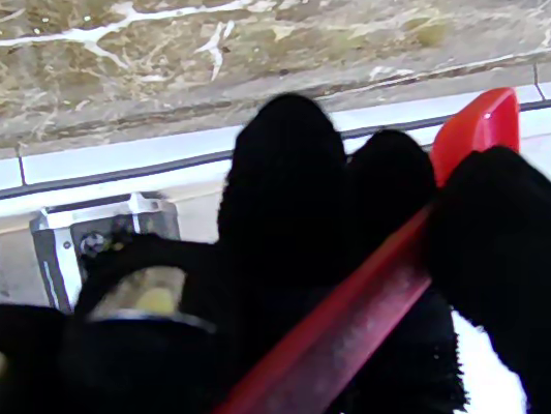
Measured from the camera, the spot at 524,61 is 47.3 centimetres away.
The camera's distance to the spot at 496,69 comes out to 48.3 centimetres.
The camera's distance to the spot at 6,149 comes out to 39.7 centimetres.
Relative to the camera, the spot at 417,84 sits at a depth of 47.1 centimetres.
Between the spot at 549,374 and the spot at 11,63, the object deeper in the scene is the spot at 11,63.
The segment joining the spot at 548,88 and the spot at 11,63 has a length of 47.4 centimetres.
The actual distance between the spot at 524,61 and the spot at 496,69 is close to 2.2 centimetres.
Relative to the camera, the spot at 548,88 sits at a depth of 55.0 centimetres.
